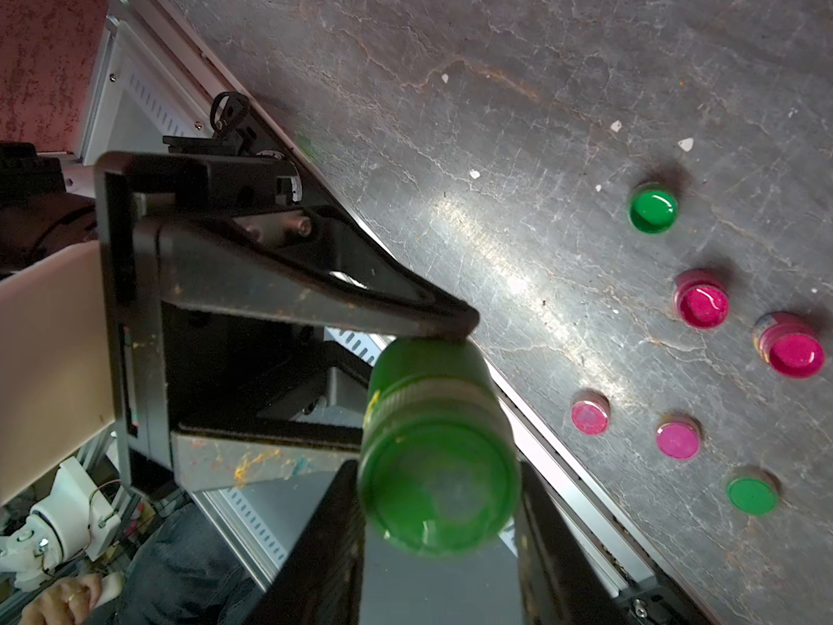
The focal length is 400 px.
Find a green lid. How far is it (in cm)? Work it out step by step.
Pixel: (651, 200)
Edges: (653, 183), (653, 233)
Size in pixels = 233 - 183 = 50 px
Real size ≈ 3.2 cm
Depth = focal length · real size / size in pixels = 400 · 3.2 / 50 = 25.6 cm
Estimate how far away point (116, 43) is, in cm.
49.4
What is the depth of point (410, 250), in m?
0.40
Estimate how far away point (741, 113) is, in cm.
26.8
